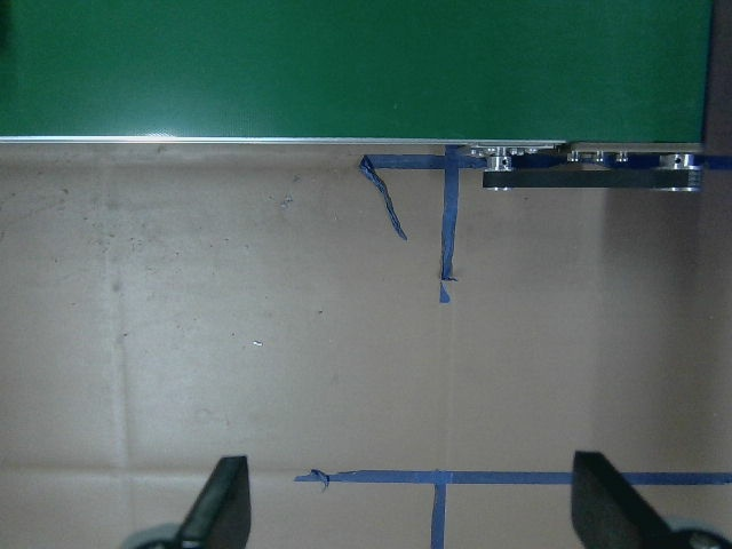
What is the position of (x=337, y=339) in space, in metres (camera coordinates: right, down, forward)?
(-0.023, 0.049, 0.401)

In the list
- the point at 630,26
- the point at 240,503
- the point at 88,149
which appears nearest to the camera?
the point at 240,503

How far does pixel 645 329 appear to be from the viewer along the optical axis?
39.7cm

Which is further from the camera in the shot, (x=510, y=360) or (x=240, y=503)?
(x=510, y=360)

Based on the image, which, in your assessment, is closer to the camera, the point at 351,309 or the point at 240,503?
the point at 240,503

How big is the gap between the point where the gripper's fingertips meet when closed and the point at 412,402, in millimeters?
252

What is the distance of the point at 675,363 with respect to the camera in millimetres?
401

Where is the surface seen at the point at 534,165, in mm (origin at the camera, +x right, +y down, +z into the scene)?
(104, -69, 334)

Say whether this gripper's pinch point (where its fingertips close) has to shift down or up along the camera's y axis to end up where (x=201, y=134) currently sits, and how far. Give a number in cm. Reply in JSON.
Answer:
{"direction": "up", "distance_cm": 13.9}

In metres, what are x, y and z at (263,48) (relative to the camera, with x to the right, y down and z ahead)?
(-0.060, -0.129, 0.303)

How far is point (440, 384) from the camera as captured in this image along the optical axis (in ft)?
1.329

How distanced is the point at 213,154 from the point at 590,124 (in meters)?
0.251

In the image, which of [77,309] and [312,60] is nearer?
[312,60]

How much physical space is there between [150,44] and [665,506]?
49.1cm

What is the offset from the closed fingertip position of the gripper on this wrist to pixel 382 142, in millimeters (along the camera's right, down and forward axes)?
(-3, -136, 154)

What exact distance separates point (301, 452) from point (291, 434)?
17 mm

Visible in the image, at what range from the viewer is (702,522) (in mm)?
421

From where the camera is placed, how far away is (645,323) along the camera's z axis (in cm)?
39.7

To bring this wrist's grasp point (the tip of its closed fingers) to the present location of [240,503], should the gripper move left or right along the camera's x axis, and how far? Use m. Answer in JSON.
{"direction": "left", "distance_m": 0.045}

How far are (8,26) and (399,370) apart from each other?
0.331 m

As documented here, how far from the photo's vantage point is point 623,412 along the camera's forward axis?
1.336ft

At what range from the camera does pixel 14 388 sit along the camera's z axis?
408 mm

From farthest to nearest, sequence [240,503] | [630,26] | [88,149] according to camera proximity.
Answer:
[88,149], [630,26], [240,503]

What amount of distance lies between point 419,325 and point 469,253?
6.5 cm

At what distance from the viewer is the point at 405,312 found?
397 mm

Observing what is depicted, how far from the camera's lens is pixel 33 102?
0.308 metres

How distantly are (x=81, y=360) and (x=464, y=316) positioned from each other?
0.959ft
